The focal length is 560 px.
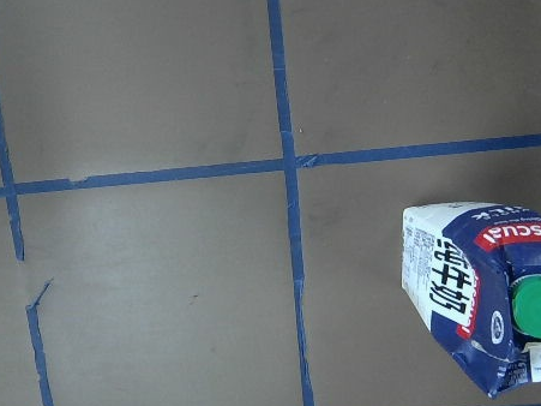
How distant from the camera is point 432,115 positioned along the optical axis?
1.506 feet

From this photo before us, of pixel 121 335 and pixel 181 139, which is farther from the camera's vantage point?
pixel 121 335

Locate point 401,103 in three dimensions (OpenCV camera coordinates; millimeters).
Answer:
(107, -81, 459)

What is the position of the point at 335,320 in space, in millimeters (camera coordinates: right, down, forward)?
(58, 104, 491)

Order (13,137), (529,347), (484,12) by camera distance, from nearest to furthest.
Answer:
(529,347) → (484,12) → (13,137)

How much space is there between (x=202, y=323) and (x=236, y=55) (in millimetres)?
234

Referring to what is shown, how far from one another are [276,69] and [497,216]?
219 millimetres

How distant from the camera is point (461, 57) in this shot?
1.480 ft

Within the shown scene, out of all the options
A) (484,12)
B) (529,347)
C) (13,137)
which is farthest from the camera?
(13,137)

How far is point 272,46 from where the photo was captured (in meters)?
0.459

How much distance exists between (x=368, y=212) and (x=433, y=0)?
0.575 feet

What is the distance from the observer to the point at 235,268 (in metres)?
0.489

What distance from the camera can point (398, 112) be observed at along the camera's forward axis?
0.461 meters

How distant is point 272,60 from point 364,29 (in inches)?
3.03

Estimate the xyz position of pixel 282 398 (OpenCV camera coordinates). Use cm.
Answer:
(1.1, 17.9, 50.5)

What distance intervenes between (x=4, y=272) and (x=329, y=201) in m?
0.298

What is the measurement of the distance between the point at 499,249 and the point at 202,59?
28.2 centimetres

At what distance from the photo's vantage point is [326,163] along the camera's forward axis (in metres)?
0.471

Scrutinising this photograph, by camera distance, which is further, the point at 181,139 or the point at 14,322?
the point at 14,322

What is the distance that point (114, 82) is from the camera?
47.1 cm

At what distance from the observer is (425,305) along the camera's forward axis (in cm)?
38.6

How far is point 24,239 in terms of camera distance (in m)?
0.497

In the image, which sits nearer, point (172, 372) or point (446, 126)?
point (446, 126)
